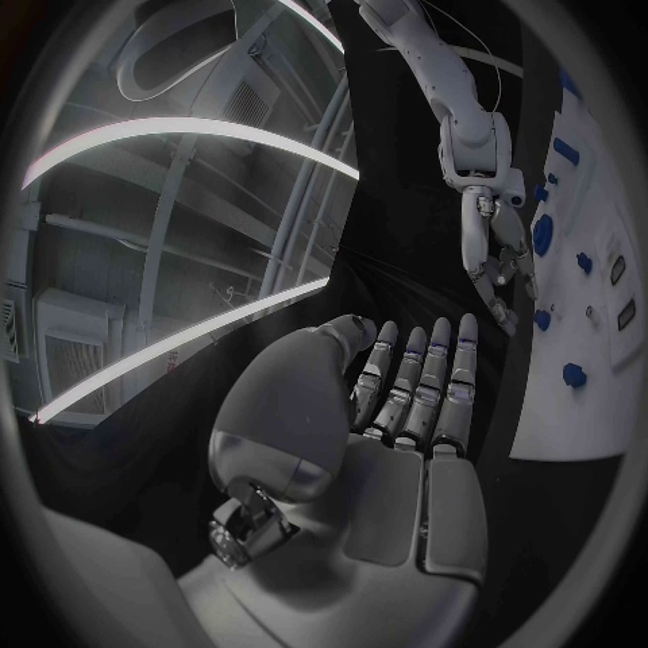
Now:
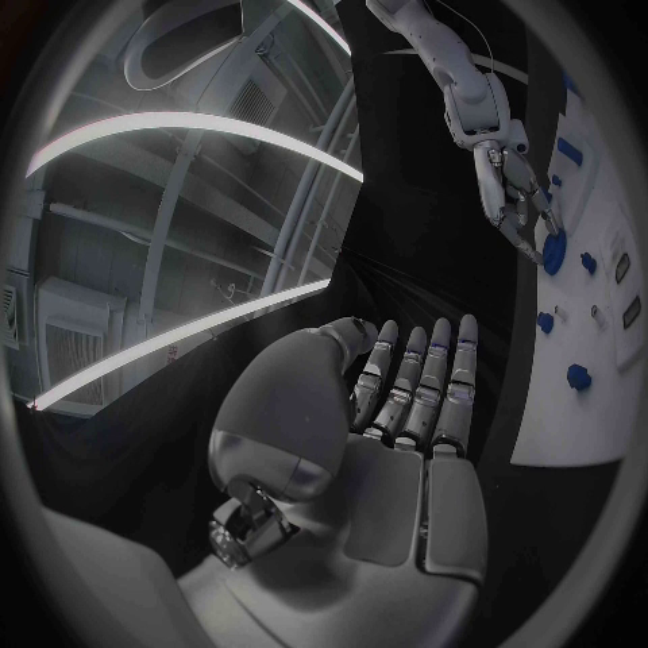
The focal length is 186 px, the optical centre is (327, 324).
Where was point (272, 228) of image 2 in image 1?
[268, 229]
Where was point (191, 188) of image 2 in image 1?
[186, 192]
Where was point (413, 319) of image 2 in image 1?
[413, 316]
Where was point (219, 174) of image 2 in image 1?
[214, 177]
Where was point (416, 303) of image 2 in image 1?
[415, 299]
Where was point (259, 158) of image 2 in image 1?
[255, 159]
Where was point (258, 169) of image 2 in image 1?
[253, 170]
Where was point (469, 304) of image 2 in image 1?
[469, 301]
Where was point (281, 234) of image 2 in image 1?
[278, 234]
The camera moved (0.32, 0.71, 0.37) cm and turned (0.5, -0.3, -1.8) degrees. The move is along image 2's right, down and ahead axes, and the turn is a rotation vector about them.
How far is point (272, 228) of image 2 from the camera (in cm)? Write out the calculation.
Same point in image 1: (268, 229)
Lens distortion: too large to triangulate
Estimated depth ≈ 236.0 cm
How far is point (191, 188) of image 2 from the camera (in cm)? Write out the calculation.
Same point in image 1: (186, 192)
Lens distortion: too large to triangulate
Estimated depth ≈ 134.0 cm
